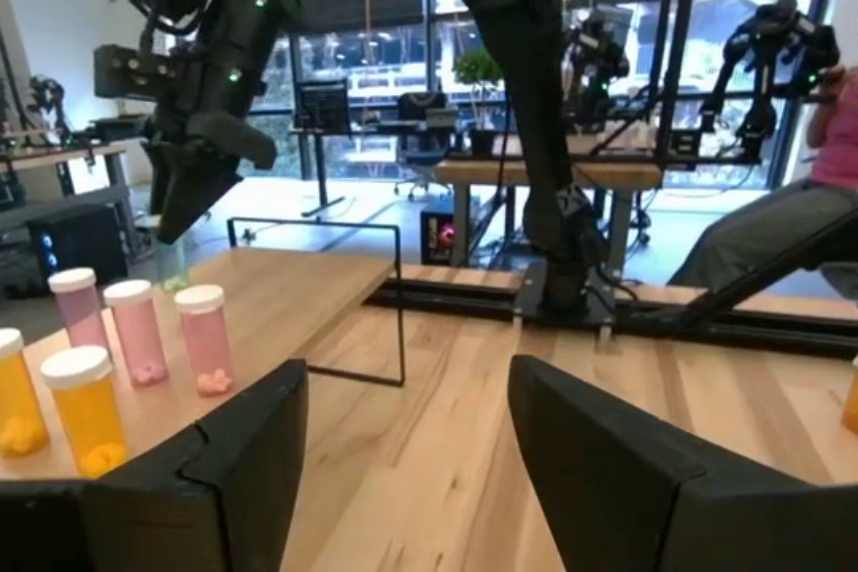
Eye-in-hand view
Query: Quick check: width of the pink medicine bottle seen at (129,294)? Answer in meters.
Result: 0.024 meters
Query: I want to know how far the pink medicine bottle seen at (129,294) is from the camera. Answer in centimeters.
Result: 30.1 centimeters
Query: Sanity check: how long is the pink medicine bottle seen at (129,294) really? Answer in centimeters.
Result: 6.6 centimeters
